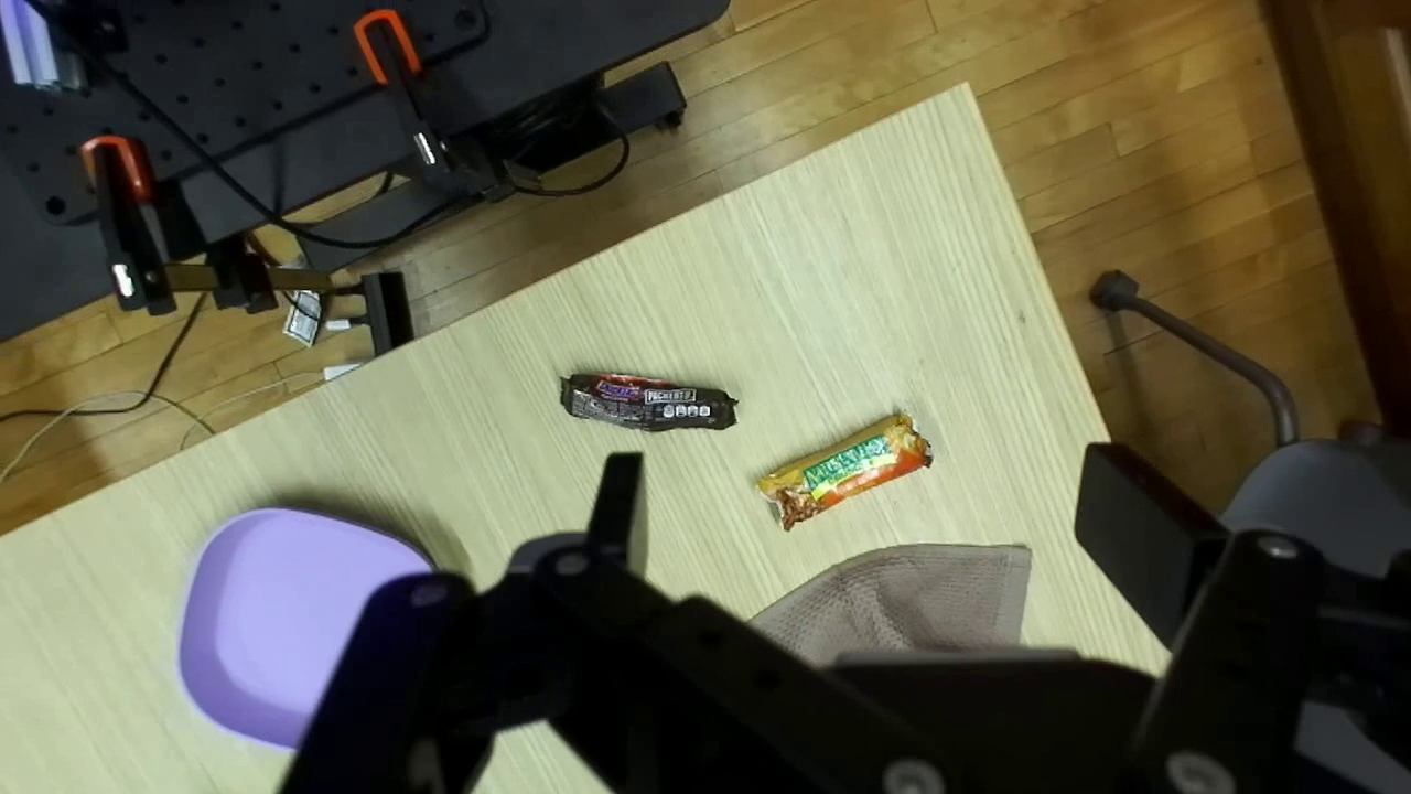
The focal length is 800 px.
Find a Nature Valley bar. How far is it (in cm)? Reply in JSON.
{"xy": [848, 472], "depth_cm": 59.2}
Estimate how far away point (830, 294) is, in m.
0.60
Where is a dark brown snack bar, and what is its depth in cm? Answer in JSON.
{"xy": [649, 401], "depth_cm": 57.8}
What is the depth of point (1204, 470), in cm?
140.6
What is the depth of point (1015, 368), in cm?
61.0
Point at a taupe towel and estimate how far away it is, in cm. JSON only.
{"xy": [947, 594], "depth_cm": 63.2}
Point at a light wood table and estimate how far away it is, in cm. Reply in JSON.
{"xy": [838, 254], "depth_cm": 59.1}
